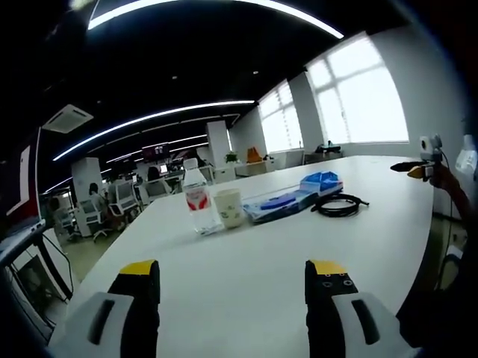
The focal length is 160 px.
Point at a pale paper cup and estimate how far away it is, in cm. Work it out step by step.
Pixel: (229, 209)
Opposite edges: (218, 211), (242, 206)
Size in the image = √((242 - 218)² + (211 - 206)²) = 25 px
Physical size ≈ 5.9 cm
Depth = focal length × physical size / size in the image = 160 × 5.9 / 25 = 37.8 cm
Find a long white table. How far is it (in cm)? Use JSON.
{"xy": [246, 253], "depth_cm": 26.1}
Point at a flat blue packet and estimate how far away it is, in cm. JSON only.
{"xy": [278, 203], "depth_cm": 42.2}
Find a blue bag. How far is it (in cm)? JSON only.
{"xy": [321, 181], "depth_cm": 47.4}
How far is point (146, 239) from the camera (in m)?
0.38
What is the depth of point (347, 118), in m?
1.98
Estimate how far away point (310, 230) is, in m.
0.28
